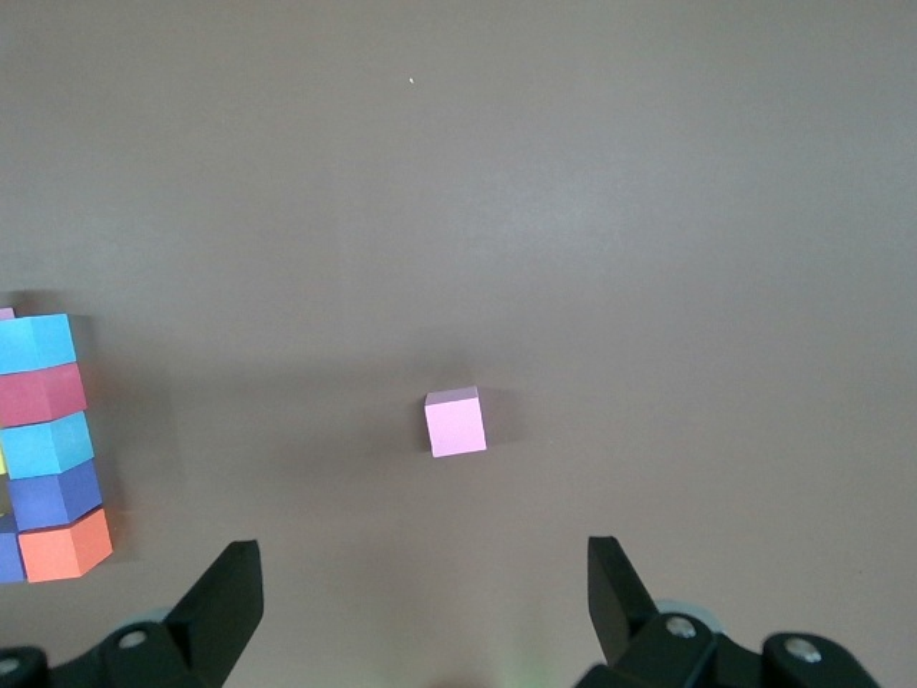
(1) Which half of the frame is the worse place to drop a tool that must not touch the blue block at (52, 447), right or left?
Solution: left
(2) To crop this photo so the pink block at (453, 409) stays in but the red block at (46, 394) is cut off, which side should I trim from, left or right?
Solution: left
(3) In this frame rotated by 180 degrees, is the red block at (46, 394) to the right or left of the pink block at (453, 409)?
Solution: right
